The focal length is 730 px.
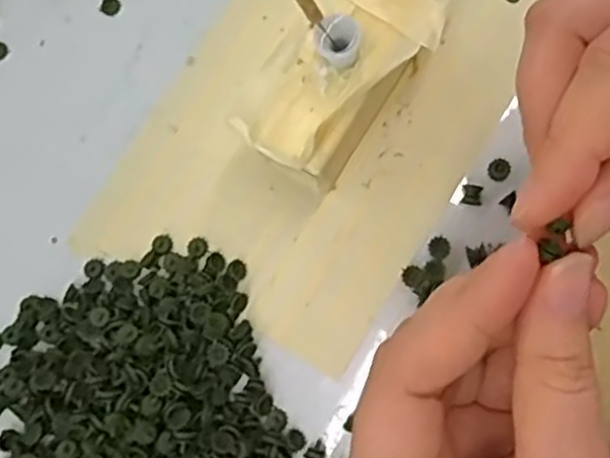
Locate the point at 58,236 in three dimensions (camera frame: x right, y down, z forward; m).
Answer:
(-0.087, 0.001, 0.274)

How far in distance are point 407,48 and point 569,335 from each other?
107 millimetres

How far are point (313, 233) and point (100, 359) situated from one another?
0.08 m

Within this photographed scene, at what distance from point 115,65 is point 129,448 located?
0.13 m

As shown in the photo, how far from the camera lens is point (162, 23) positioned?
10.88 inches

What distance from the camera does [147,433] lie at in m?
0.25

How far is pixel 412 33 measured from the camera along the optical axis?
0.751 ft

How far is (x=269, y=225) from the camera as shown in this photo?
10.36 inches

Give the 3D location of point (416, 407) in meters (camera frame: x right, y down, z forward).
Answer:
(0.026, 0.040, 0.169)

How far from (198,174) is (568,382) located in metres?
0.15

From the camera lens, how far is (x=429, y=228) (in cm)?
25.4

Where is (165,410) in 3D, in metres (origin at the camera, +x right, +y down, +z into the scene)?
(-0.043, 0.057, 0.249)

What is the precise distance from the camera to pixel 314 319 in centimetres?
25.7

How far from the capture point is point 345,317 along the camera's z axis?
0.841ft

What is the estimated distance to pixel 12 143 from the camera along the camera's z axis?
281mm

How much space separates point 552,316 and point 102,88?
0.19 m

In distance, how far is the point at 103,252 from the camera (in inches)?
10.63

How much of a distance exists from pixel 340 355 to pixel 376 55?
102mm
